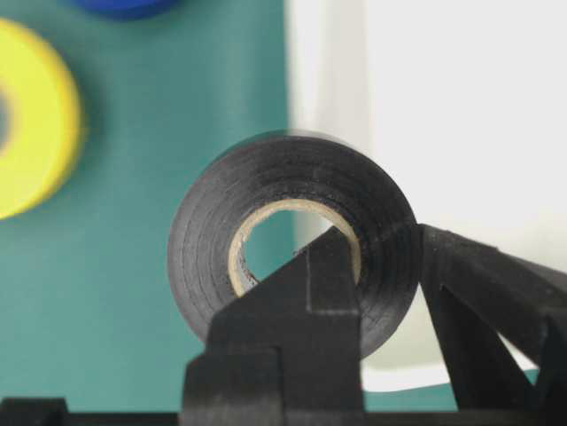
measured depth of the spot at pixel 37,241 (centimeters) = 24
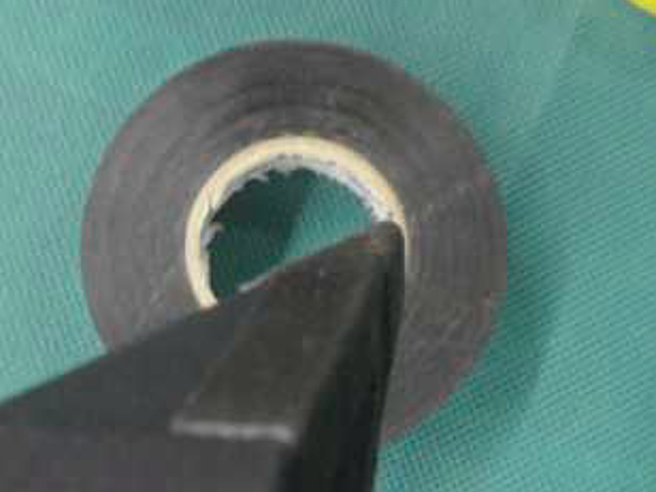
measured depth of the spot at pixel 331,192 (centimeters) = 25
